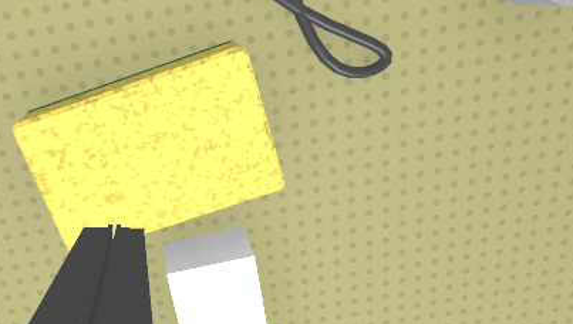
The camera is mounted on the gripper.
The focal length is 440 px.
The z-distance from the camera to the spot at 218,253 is 22.5 centimetres.
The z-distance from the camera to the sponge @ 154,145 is 18.7 centimetres.
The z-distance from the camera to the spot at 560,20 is 25.9 centimetres.
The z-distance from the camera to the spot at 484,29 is 24.9 centimetres.
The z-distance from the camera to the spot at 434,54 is 24.5 centimetres.
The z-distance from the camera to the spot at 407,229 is 27.8 centimetres.
